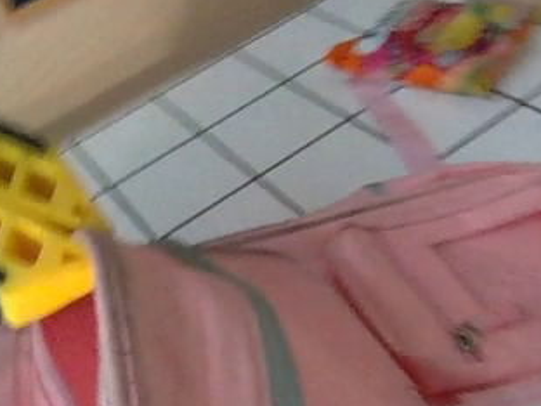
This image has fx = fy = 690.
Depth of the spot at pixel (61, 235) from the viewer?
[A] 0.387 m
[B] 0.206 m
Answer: B
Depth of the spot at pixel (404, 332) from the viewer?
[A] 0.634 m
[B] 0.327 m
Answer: B
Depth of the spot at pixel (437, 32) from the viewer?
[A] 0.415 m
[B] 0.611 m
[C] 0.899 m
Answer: B
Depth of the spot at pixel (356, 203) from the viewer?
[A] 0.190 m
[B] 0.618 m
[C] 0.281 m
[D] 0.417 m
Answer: D
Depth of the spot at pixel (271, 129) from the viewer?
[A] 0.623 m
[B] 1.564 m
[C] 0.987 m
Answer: A
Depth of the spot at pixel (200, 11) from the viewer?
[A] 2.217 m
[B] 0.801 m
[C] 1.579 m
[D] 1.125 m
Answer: B
